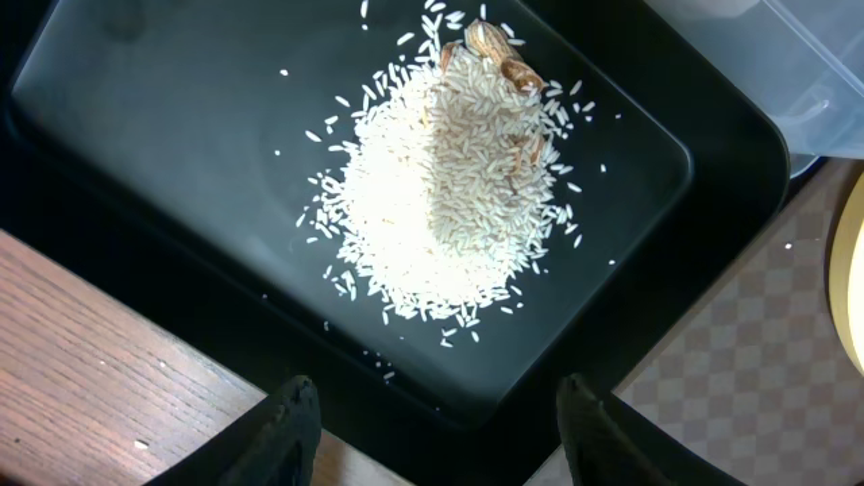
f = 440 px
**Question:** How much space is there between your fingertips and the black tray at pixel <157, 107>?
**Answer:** 167 millimetres.

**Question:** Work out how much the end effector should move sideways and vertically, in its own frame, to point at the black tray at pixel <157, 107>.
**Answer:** 114 millimetres left and 44 millimetres up.

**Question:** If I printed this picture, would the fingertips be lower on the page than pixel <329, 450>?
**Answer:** No.

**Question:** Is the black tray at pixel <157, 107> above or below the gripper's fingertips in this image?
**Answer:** Above.

